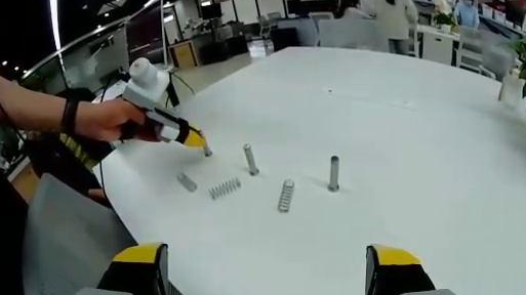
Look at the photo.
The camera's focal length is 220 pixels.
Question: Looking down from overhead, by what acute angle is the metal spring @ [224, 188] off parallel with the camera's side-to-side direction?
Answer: around 30°

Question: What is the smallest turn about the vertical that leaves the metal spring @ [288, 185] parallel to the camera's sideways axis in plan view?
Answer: around 75°

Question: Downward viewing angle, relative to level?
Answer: around 35°

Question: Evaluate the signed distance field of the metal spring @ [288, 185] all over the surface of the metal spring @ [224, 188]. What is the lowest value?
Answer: around 0.072 m

